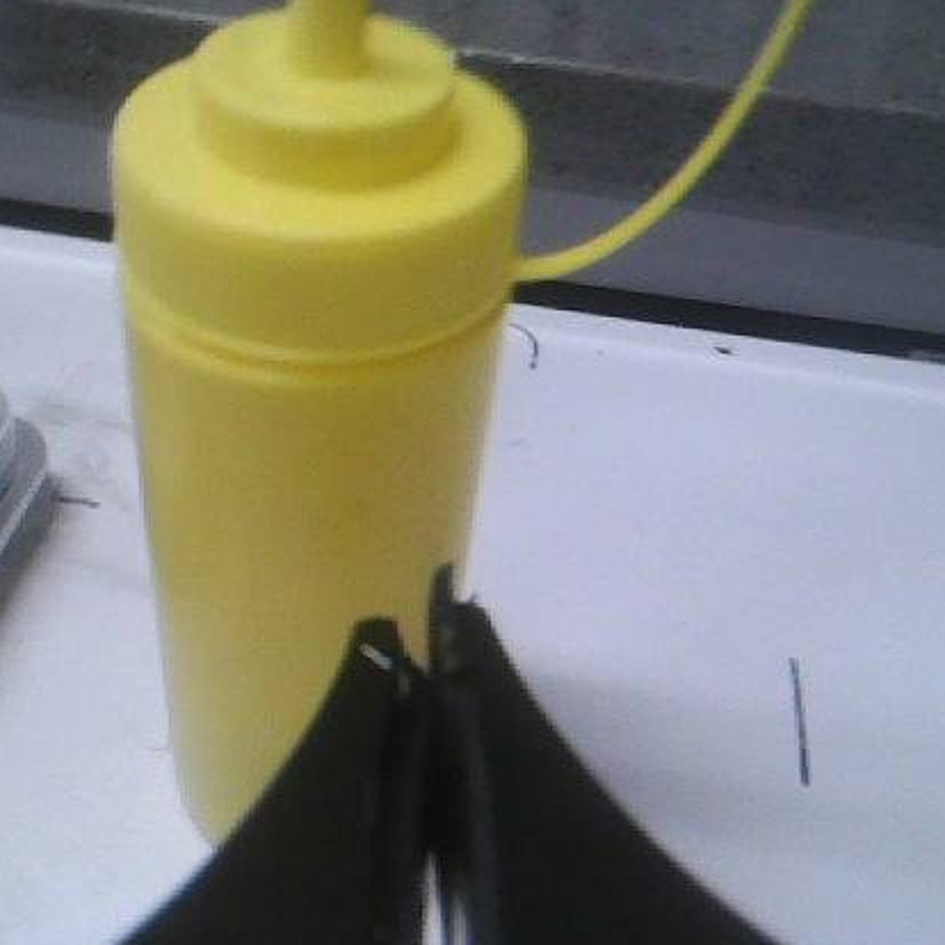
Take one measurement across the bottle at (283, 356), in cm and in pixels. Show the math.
True size ≈ 5.7 cm
Endpoints: (131, 356), (496, 356)
Size in the image = 496 - 131 = 365 px
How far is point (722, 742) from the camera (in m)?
0.281
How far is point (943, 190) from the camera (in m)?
0.366
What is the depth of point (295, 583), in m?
0.183
